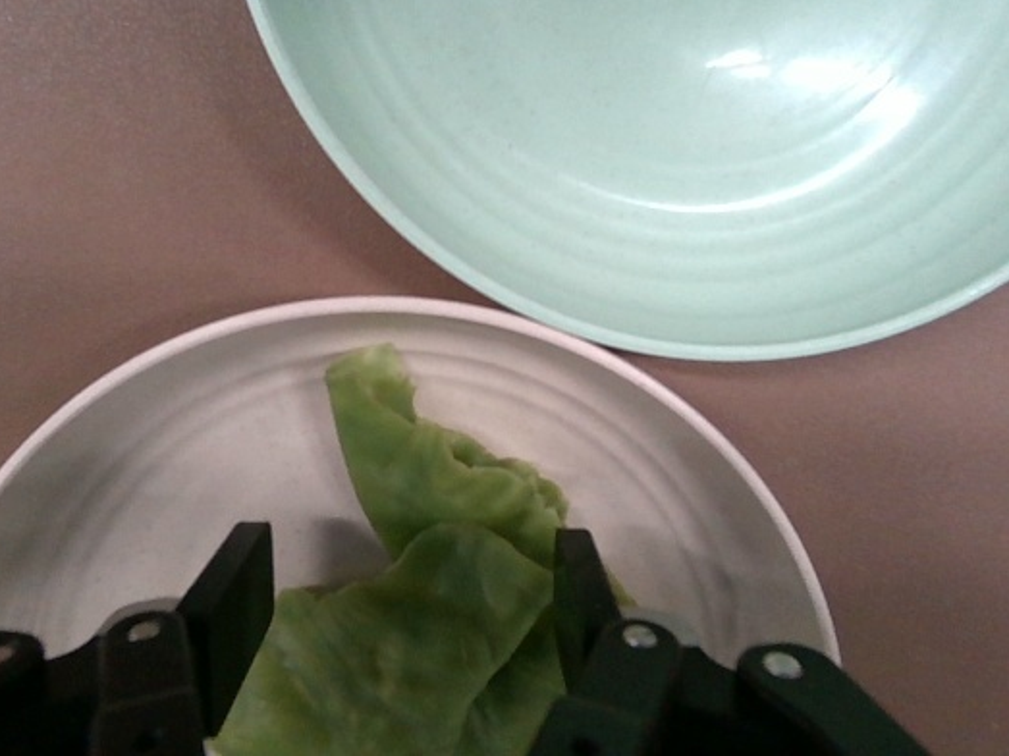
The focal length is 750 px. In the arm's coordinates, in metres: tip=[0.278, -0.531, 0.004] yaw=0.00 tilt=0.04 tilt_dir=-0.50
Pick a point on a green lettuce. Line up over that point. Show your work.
Green lettuce: pixel (425, 602)
Where the gripper would land: (412, 584)
Error right in the image ≈ 0.003 m
Error up in the image ≈ 0.001 m
Image right, in the arm's axes = (cos(yaw), sin(yaw)) = (cos(0.00), sin(0.00)) = (1.000, 0.000)
Image up, in the arm's axes = (-sin(yaw), cos(yaw)) = (0.000, 1.000)
Move = error right * image right + error up * image up = 0.003 * (1.000, 0.000) + 0.001 * (0.000, 1.000) = (0.003, 0.001) m
Target = tip + move = (0.278, -0.531) + (0.003, 0.001) = (0.281, -0.530) m
Length of the move = sqrt(0.003^2 + 0.001^2) = 0.003 m
Lined up before the move (within 0.02 m)? 0.003 < 0.02, so yes
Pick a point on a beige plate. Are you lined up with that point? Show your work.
Beige plate: pixel (128, 459)
Where the gripper would land: (412, 584)
Error right in the image ≈ -0.060 m
Error up in the image ≈ 0.030 m
Image right, in the arm's axes = (cos(yaw), sin(yaw)) = (cos(0.00), sin(0.00)) = (1.000, 0.000)
Image up, in the arm's axes = (-sin(yaw), cos(yaw)) = (0.000, 1.000)
Move = error right * image right + error up * image up = -0.060 * (1.000, 0.000) + 0.030 * (0.000, 1.000) = (-0.060, 0.030) m
Target = tip + move = (0.278, -0.531) + (-0.060, 0.030) = (0.218, -0.501) m
Length of the move = sqrt((-0.060)^2 + 0.030^2) = 0.067 m
Lined up (within 0.02 m)? 0.067 >= 0.02, so no
